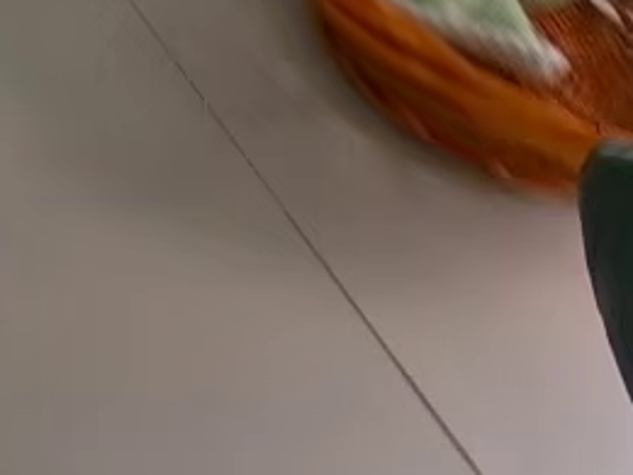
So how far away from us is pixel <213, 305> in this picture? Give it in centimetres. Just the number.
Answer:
31.2
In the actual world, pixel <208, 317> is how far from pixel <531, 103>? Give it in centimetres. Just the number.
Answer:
13.0
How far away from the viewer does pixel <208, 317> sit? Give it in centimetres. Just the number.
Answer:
30.8
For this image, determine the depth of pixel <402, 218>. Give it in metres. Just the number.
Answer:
0.375
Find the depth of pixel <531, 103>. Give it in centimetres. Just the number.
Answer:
33.4
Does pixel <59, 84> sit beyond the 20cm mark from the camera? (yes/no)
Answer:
yes
